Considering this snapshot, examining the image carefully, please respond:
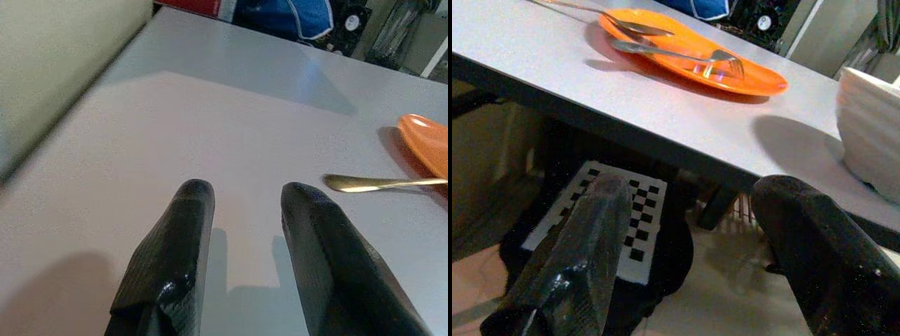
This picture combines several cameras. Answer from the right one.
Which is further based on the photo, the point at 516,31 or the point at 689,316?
the point at 689,316

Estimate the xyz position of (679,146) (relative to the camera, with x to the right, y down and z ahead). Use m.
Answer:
(0.004, -0.010, 0.171)

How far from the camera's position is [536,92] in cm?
16.4

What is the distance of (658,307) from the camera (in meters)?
0.845

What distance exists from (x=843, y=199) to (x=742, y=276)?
0.972 metres

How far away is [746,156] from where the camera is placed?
0.195 metres

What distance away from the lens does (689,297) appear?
0.909m

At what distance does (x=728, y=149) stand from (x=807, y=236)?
4.89 inches

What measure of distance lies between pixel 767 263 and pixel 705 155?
1138 mm

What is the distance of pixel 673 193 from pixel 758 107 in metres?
0.682

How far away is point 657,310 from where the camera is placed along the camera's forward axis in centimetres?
83.4

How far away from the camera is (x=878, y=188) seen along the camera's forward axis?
0.651ft

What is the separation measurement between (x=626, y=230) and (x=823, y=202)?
61 mm

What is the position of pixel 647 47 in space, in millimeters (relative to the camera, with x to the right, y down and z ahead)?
(-22, -99, 241)

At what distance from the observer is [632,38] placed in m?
0.296

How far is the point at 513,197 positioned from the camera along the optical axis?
39.17 inches

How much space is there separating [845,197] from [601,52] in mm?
229

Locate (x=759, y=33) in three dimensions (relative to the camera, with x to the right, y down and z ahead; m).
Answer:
(0.339, -0.510, 1.103)

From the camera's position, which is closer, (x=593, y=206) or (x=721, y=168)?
(x=593, y=206)

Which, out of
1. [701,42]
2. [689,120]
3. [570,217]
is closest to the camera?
[570,217]

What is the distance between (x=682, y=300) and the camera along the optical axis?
891mm

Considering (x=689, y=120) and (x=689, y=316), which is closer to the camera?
(x=689, y=120)

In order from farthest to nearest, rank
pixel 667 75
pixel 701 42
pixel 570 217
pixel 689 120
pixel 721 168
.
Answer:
pixel 701 42 > pixel 667 75 > pixel 689 120 > pixel 721 168 > pixel 570 217
